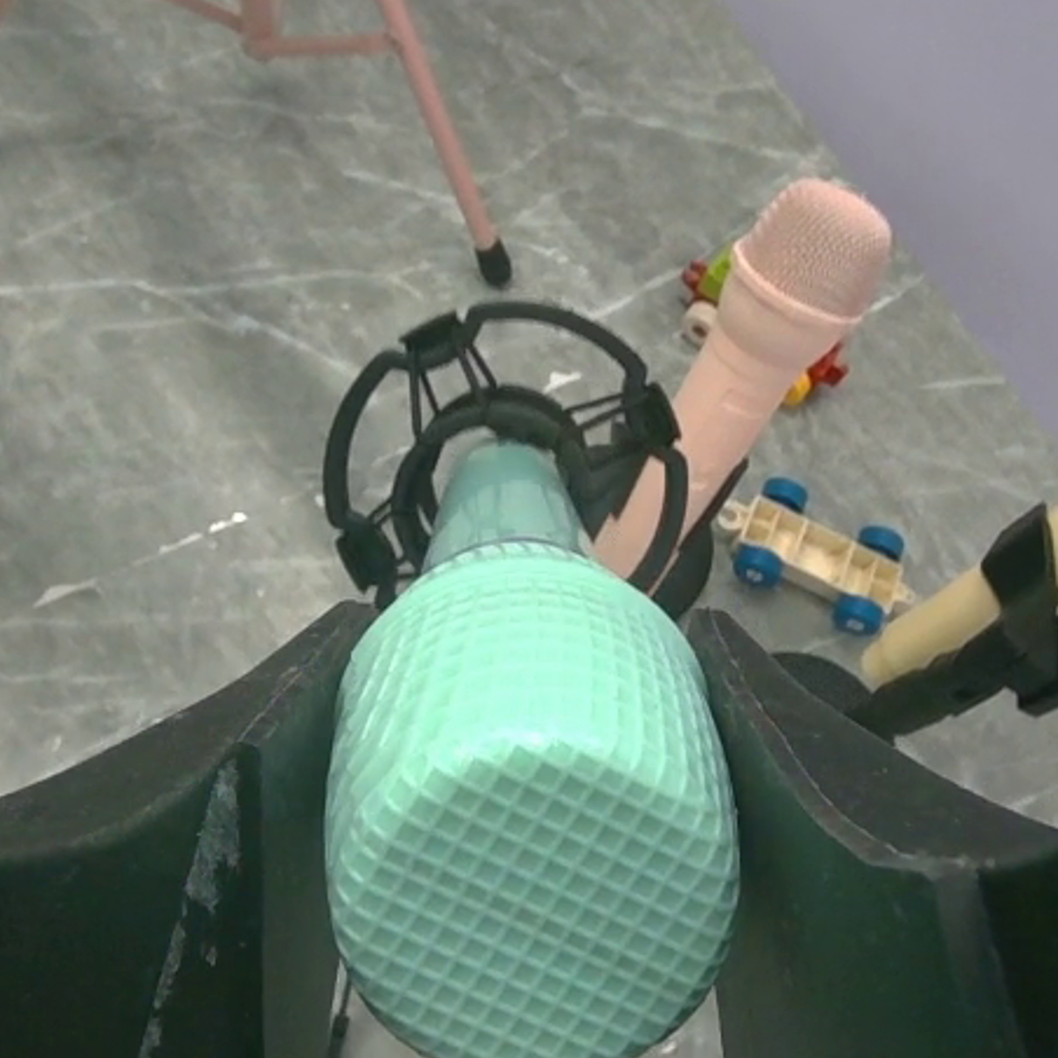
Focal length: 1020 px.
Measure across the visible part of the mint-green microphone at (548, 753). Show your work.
True size ≈ 3.9 cm
Edge pixels: (333, 753), (719, 753)
Apparent size = 719 - 333 = 386 px
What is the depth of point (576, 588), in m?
0.119
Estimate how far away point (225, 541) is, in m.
0.541
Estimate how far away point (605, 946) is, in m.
0.096
